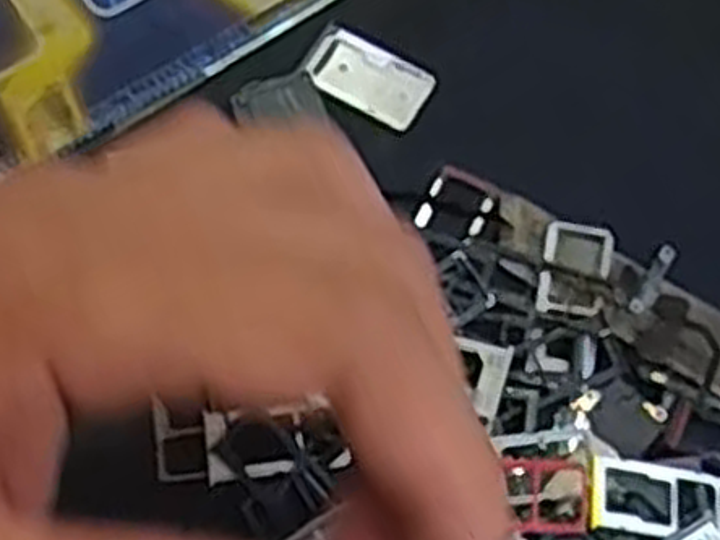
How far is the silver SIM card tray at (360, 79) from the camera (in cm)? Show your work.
Opposite edges: (311, 48), (423, 107)
Actual size: about 3.2 cm
Size in the image = sqrt((423 - 311)^2 + (107 - 48)^2) = 127 px
Focal length: about 1170 px
Distance = focal length * actual size / size in the image = 1170 * 3.2 / 127 = 29.5 cm
